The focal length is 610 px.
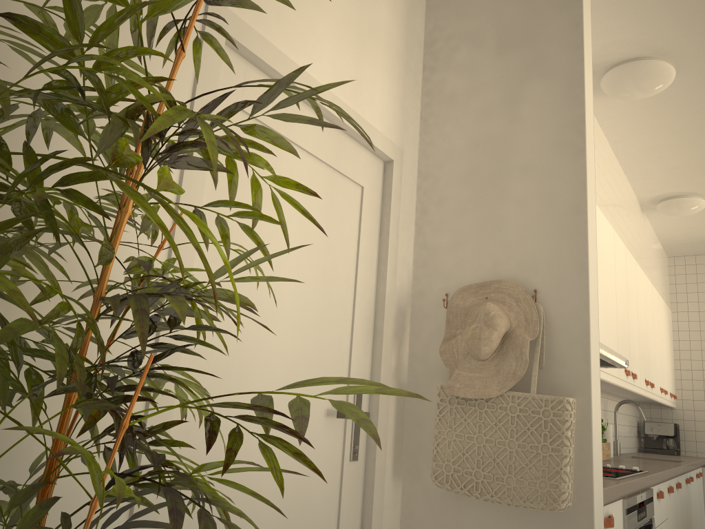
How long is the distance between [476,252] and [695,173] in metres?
3.02

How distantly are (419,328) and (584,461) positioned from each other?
0.67 metres

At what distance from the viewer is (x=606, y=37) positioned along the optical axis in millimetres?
2874

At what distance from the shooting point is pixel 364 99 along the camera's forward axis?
2013 mm

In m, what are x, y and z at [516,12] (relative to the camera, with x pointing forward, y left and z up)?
(2.23, -0.60, 0.91)

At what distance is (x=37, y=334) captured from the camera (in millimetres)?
1037

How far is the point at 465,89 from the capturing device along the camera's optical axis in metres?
2.27

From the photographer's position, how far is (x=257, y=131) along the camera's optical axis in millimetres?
773

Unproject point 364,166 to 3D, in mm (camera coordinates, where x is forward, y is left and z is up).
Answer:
(2038, -40, 312)

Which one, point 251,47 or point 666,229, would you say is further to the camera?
point 666,229

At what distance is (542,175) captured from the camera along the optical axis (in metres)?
2.02

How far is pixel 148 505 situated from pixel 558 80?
187 centimetres

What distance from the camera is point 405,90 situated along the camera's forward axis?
2271 mm

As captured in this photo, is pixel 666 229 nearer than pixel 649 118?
No

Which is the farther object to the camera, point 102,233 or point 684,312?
point 684,312

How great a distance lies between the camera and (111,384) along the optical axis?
0.62 metres

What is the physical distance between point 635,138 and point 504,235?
2300 millimetres

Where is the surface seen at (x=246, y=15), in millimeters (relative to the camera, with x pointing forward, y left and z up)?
(1547, 270, 619)

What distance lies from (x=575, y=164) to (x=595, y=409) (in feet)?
2.52

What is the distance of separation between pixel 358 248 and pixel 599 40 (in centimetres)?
179

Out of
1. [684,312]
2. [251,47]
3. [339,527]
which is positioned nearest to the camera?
[251,47]

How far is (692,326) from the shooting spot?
6062 millimetres

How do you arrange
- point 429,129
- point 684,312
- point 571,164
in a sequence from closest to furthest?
point 571,164, point 429,129, point 684,312
